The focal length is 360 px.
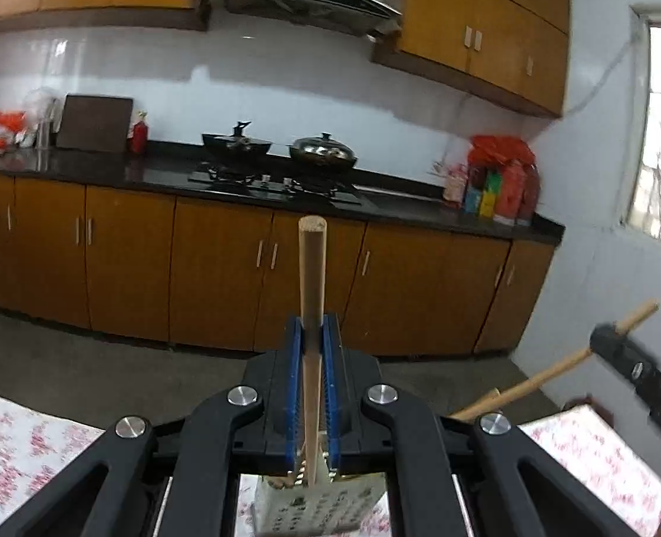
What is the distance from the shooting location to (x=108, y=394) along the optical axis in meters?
1.156

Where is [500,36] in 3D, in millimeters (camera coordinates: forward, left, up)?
(1456, -910, 1172)

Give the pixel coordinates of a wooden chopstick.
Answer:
(312, 298)

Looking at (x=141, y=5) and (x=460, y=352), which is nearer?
(x=141, y=5)

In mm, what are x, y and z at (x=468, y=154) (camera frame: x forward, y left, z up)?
(2012, -845, 671)

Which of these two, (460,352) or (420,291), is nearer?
(420,291)

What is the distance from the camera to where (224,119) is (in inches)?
66.76

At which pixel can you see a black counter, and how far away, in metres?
(251, 197), 1.328 metres

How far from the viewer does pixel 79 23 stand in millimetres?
1207

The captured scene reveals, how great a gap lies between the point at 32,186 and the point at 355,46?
1727 millimetres

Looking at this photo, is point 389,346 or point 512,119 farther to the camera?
point 512,119

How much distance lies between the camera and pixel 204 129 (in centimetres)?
168.9

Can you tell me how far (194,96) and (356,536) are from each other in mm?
1883

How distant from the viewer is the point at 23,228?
3.708 ft

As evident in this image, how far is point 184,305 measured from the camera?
4.723 feet

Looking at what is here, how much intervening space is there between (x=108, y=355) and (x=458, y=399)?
5.352ft

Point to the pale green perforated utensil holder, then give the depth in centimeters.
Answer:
[314,513], 31.9 centimeters

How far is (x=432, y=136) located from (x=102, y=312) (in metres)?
1.973

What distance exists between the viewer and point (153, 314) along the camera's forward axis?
142.5 centimetres

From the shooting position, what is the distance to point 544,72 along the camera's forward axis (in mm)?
1581
